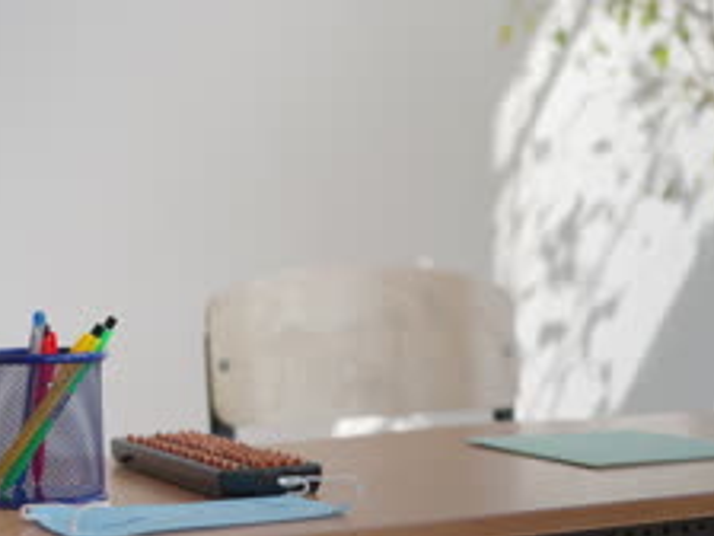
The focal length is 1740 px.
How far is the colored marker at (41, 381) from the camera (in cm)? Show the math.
Opposite edges: (42, 311), (40, 491)
Real span across the view: about 16.8 cm
Apparent span = sqrt((42 - 40)^2 + (491 - 311)^2) = 180 px
Distance from the camera = focal length * real span / apparent span = 1740 * 16.8 / 180 = 162.4 cm
